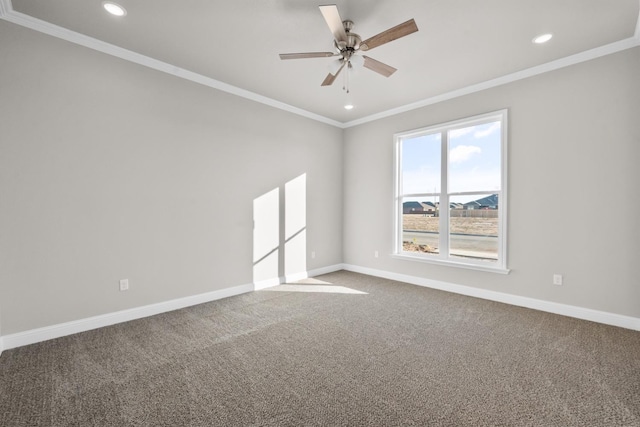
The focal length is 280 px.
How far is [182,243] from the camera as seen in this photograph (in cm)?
350

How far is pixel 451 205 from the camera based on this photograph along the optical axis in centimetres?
431

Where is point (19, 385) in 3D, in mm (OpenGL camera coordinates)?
(-2053, -1175, -1938)

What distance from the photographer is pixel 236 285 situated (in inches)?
158

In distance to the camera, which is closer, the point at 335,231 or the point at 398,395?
the point at 398,395

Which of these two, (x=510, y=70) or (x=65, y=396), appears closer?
(x=65, y=396)

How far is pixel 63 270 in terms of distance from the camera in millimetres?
2703

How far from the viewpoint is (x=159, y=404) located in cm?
177

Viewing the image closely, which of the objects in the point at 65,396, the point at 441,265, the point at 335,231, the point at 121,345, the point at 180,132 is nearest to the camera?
the point at 65,396

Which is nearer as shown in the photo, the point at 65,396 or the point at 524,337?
the point at 65,396

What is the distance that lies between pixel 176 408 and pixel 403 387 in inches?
57.4

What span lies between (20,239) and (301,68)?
3.27 meters

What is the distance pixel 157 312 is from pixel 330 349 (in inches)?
83.8

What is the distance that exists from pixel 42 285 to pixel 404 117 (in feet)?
16.5

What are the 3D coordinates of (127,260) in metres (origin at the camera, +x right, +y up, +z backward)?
(-2.09, -0.51, -3.08)

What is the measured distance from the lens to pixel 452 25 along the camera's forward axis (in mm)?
2617

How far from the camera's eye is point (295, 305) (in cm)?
359

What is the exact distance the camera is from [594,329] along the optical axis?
9.39ft

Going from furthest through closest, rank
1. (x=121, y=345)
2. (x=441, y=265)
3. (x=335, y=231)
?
(x=335, y=231)
(x=441, y=265)
(x=121, y=345)

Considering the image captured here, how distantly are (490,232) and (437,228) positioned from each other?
0.74 meters

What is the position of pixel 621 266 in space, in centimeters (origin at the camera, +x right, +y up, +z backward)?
(313, -55, -294)

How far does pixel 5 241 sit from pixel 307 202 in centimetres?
363

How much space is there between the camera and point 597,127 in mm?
3055
